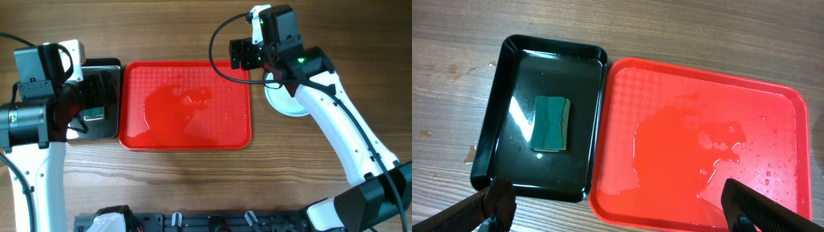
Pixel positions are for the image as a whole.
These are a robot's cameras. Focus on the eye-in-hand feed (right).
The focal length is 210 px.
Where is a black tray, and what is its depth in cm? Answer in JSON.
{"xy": [557, 71], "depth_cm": 39.9}
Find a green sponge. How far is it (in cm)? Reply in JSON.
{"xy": [551, 122], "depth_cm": 35.3}
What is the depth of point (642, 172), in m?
0.380
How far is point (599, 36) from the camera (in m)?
0.424
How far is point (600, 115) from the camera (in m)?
0.386
